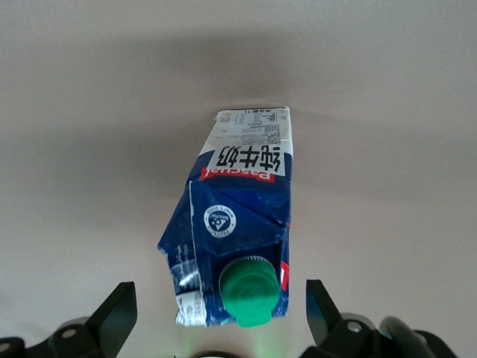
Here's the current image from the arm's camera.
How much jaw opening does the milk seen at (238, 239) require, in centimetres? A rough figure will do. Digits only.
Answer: 6
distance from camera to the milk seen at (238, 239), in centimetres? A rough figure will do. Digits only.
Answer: 14
